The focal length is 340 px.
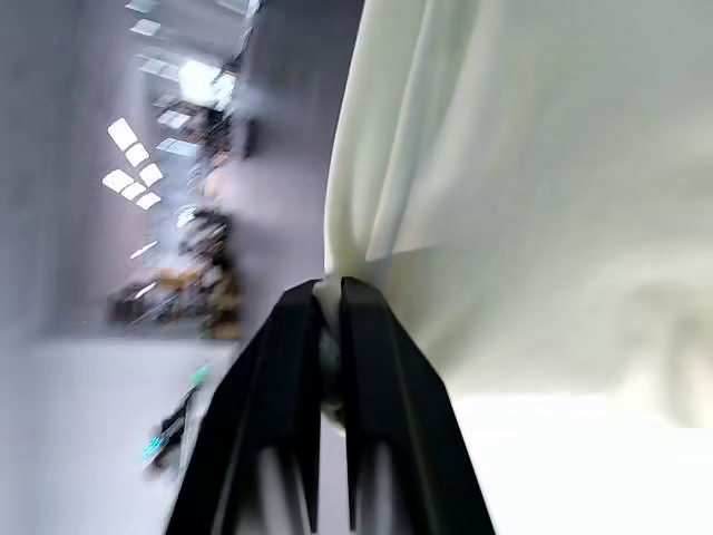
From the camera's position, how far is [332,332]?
7.9 cm

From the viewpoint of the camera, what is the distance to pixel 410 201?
0.095m

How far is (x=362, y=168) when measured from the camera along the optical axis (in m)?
0.094

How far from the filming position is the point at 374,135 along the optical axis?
9.5 cm

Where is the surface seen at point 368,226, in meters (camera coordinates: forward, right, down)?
(0.093, 0.003, -0.016)

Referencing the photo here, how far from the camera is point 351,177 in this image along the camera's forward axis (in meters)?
0.093

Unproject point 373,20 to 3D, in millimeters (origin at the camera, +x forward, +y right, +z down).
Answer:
(94, 5, -73)

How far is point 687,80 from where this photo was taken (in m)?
0.122

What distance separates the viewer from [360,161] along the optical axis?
9.4 cm

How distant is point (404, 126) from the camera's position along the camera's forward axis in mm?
96

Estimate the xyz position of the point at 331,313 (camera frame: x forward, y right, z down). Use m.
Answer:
(0.080, -0.006, 0.007)

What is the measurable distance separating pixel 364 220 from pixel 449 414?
55mm

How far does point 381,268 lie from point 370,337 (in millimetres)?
30

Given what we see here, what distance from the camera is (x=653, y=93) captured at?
0.414 feet
